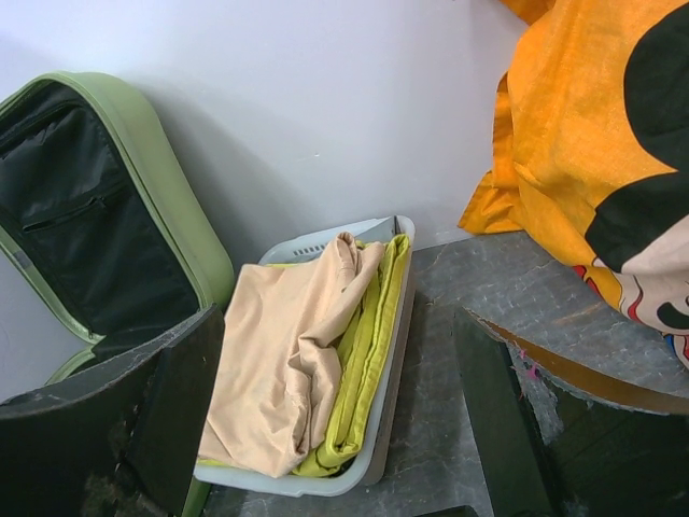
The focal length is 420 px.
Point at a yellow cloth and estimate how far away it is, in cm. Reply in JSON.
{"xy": [364, 344], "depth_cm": 42.1}
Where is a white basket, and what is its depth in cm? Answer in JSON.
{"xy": [364, 471], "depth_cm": 35.4}
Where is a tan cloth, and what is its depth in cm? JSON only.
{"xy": [278, 371], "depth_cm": 44.2}
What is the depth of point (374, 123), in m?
0.552
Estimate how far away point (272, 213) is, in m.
0.712
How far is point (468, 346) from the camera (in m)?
0.131
